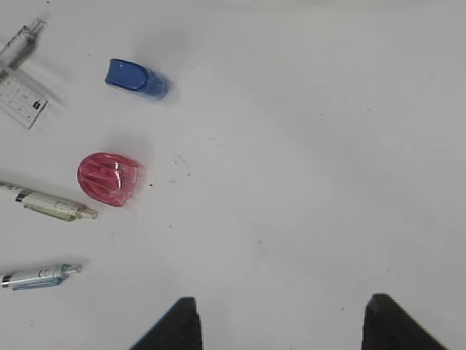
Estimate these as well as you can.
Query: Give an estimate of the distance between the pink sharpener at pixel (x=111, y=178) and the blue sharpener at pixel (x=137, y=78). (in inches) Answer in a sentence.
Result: The Euclidean distance from the pink sharpener at pixel (x=111, y=178) to the blue sharpener at pixel (x=137, y=78) measures 3 in.
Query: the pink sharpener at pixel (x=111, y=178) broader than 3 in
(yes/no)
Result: No.
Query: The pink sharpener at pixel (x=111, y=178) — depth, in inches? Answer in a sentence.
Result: The pink sharpener at pixel (x=111, y=178) lies at roughly 14 in from the camera.
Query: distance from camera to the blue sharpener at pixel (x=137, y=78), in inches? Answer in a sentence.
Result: The camera depth at the blue sharpener at pixel (x=137, y=78) is 13 in.
